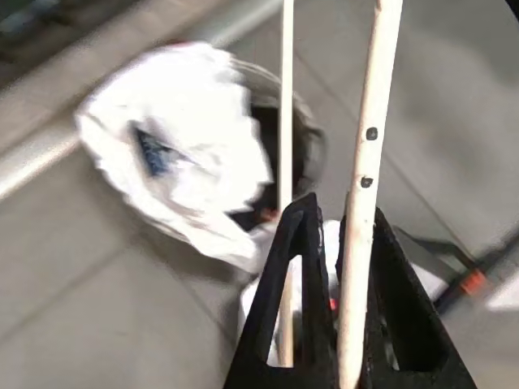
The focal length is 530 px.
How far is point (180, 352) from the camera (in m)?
1.297
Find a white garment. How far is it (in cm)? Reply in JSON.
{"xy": [190, 179], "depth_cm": 87.4}
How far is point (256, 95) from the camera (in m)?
1.083
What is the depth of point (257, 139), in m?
1.022
